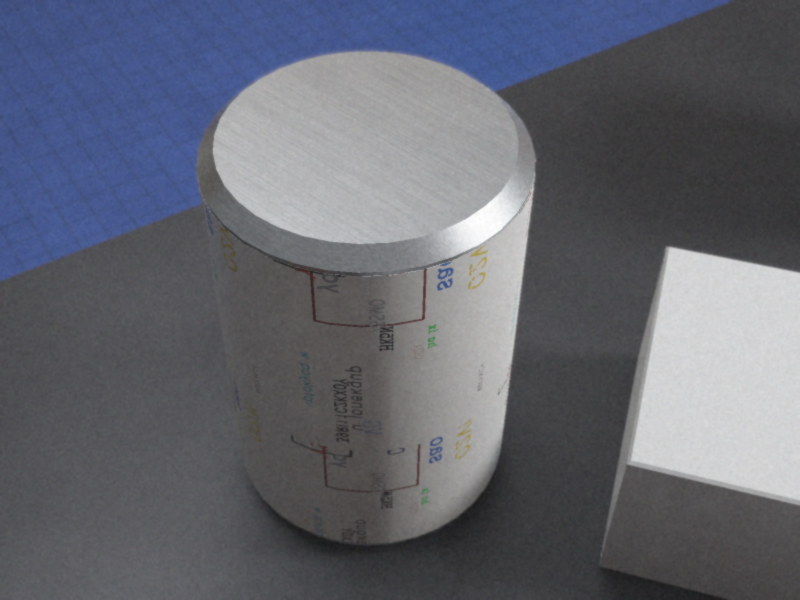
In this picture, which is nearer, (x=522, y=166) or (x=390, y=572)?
(x=522, y=166)

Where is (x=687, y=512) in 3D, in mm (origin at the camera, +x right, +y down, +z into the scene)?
(69, 51, 264)

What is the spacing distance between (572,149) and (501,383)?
162mm

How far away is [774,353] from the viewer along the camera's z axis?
0.920ft

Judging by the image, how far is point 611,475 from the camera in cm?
31.2

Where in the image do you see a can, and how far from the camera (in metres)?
[368,286], 0.220 metres

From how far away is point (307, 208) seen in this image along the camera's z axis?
224 mm

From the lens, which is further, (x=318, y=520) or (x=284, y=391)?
(x=318, y=520)

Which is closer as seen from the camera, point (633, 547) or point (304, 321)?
point (304, 321)

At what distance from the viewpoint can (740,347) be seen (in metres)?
0.282

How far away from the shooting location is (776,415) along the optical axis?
0.267 m

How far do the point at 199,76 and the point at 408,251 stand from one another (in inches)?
58.35

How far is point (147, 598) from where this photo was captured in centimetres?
28.5

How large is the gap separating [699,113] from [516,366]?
0.151 metres

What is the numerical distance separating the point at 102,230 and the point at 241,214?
123.3 cm

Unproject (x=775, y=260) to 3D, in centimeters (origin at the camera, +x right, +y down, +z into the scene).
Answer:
(12.6, -1.3, 37.2)

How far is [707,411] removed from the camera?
0.268 meters

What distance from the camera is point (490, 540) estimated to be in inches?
11.72
